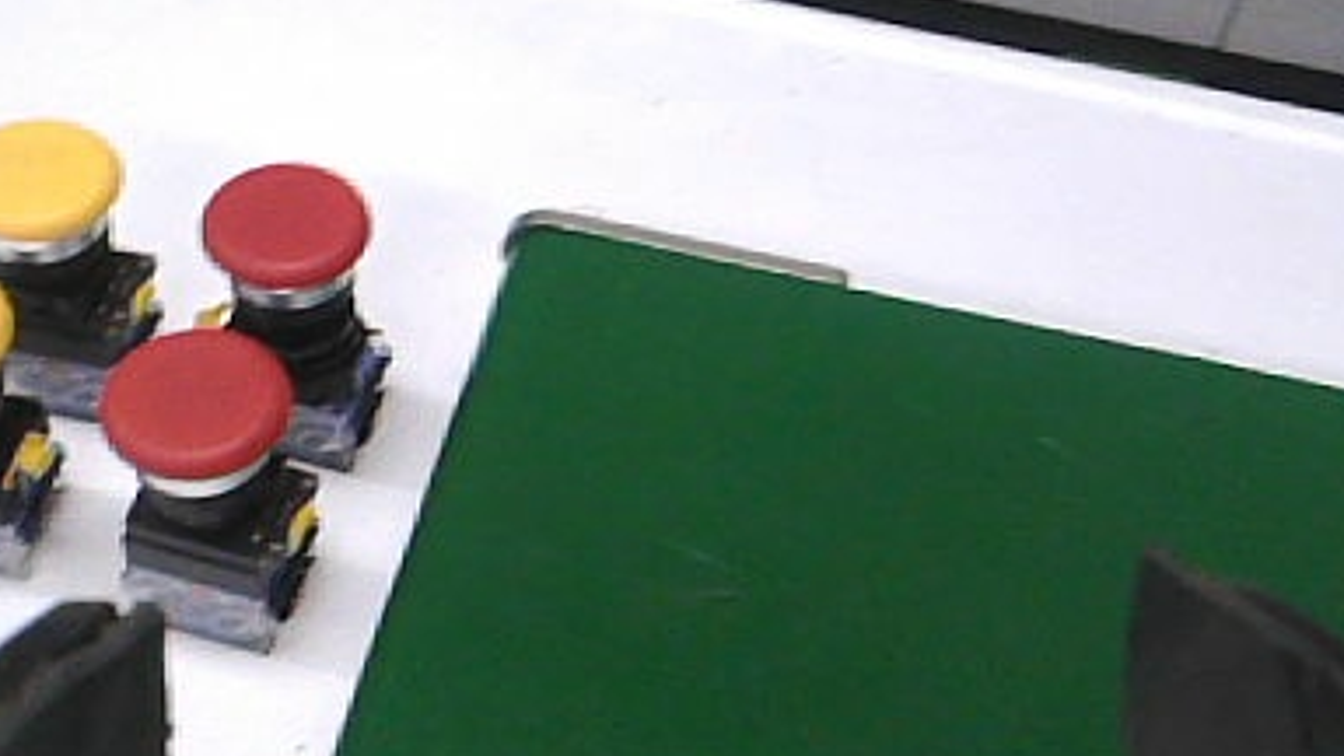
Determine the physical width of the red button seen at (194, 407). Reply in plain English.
The real-world width of the red button seen at (194, 407) is close to 0.037 meters.
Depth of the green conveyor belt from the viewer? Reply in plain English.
The green conveyor belt appears at a camera distance of 0.338 meters.
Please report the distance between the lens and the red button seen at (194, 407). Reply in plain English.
The depth at the red button seen at (194, 407) is 0.348 meters.
